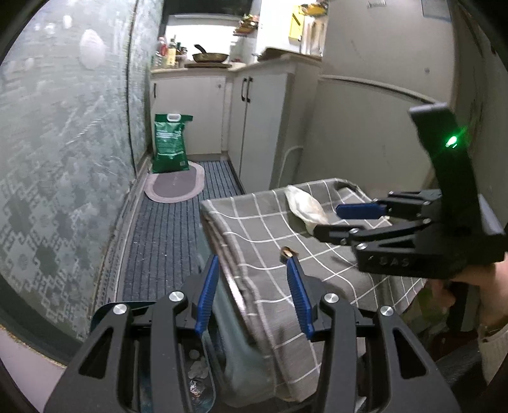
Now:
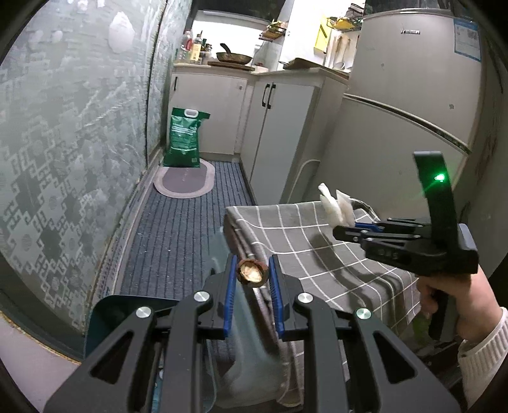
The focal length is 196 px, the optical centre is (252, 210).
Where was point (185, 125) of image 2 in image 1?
[169, 130]
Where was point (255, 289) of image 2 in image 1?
[229, 281]
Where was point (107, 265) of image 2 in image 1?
[105, 276]
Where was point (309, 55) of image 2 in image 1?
[285, 45]
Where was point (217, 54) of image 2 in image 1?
[193, 56]
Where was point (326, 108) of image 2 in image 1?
[303, 93]
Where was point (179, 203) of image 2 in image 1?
[171, 207]
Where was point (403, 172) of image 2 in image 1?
[386, 145]
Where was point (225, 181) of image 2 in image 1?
[216, 180]
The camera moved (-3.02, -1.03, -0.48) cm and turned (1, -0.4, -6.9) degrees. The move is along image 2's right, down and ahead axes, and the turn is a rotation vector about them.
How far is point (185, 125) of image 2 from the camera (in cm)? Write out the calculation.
Match in image 1: (169, 130)
Lens distortion: too large to triangulate
Estimated depth ≈ 119.8 cm
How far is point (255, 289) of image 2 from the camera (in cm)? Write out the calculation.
Match in image 1: (229, 281)
Lens distortion: small
Without the rotation = (229, 281) rotated by (-1, 0.4, 6.9) degrees = (222, 282)
Shift in x = 222 - 255 = -33 px
Pixels from centre = 222 - 252 = -30 px
Depth = (focal length × move right - pixels from centre × move ahead) / shift = (196 × (-3.02) - (-30) × (-0.48)) / (-33) = (-591.92 - 14.4) / (-33) = -606.32 / (-33) = 18.4 cm
